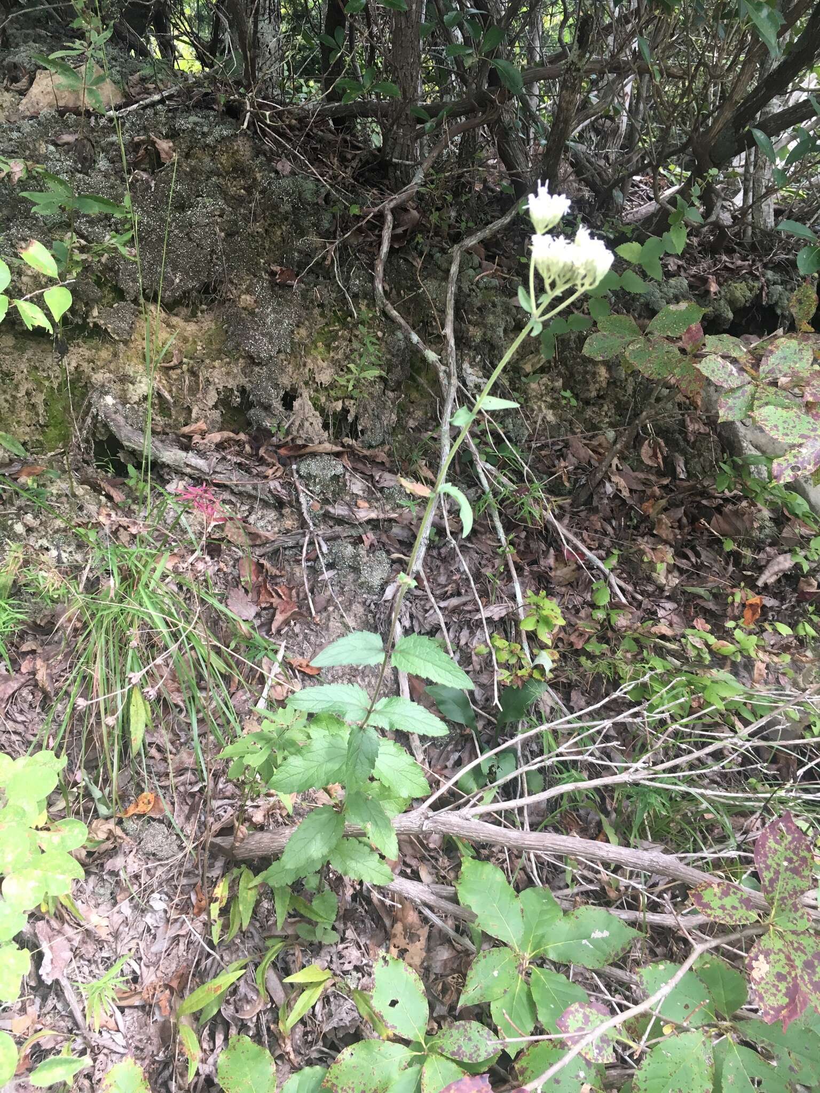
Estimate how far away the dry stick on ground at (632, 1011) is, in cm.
53.7
